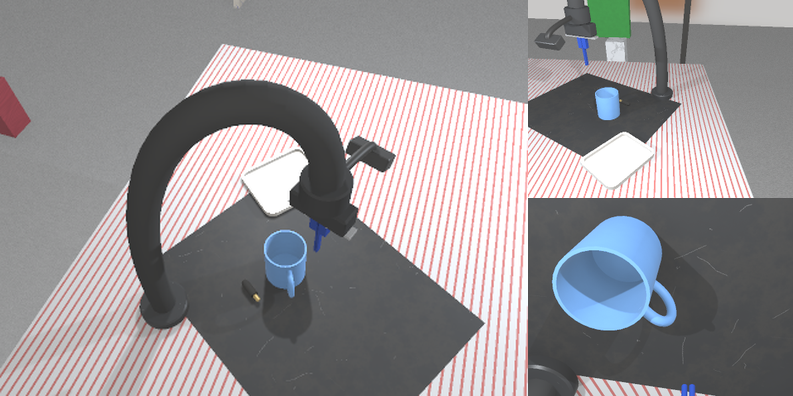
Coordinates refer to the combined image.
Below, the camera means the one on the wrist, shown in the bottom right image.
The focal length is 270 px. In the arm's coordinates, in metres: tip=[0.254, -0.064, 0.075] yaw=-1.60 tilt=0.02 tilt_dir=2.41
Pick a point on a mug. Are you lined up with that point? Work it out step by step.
Mug: pixel (612, 279)
Spot straight below the gripper: (691, 261)
Gap right in the image: about -0.088 m
Gap up in the image: about -0.021 m
Image right, in the arm's axes = (cos(yaw), sin(yaw)) = (cos(-1.60), sin(-1.60)) = (-0.029, -1.000)
Image up, in the arm's axes = (-sin(yaw), cos(yaw)) = (1.000, -0.029)
Move = gap right * image right + gap up * image up = -0.088 * (-0.029, -1.000) + (-0.021) * (1.000, -0.029) = (-0.018, 0.089) m
Target = tip + move = (0.254, -0.064) + (-0.018, 0.089) = (0.236, 0.025) m
Length of the move = sqrt((-0.018)^2 + 0.089^2) = 0.091 m
Lined up (within 0.02 m)? 0.091 >= 0.02, so no
